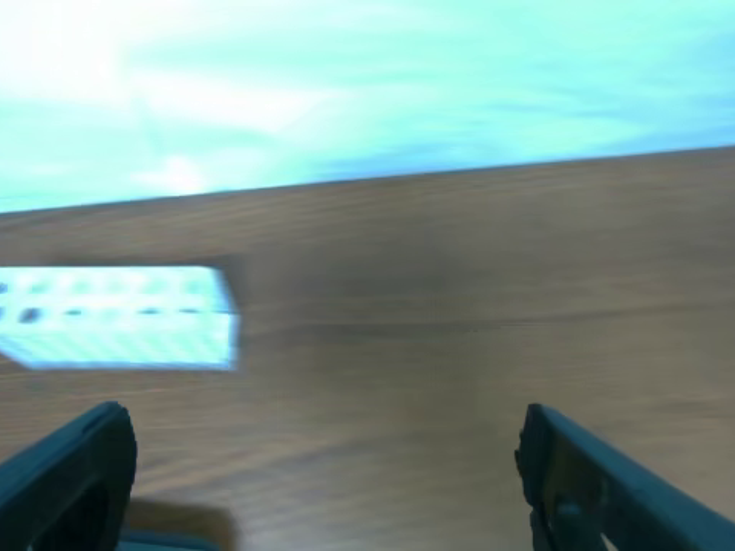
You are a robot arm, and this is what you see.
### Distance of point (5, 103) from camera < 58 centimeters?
yep

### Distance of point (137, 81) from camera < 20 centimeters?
nope

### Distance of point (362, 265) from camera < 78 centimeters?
yep

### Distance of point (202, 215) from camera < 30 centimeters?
nope

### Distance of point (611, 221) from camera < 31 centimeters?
nope

